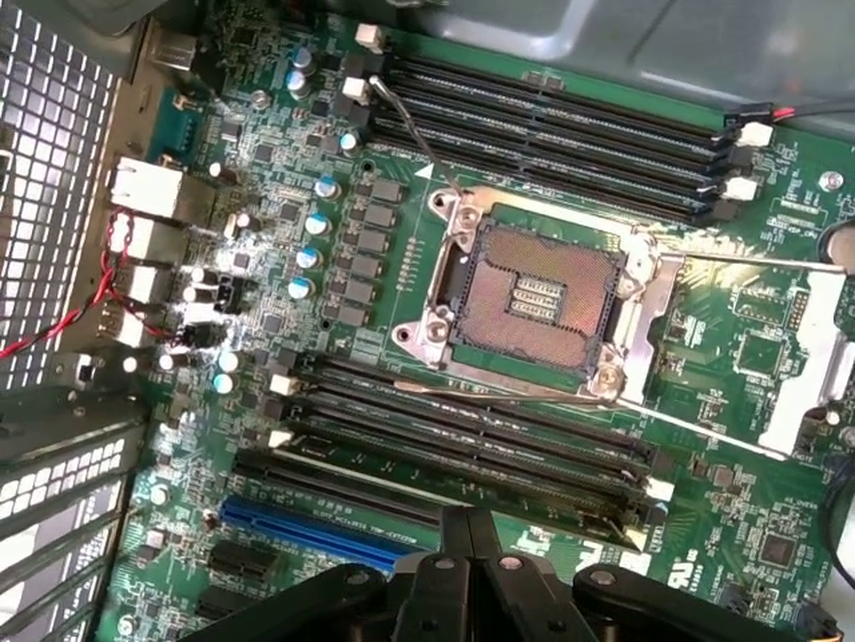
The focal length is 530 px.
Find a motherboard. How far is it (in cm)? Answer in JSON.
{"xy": [589, 344], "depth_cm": 20.9}
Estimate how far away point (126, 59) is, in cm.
18.2
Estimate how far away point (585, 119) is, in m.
0.208
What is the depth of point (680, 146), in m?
0.207
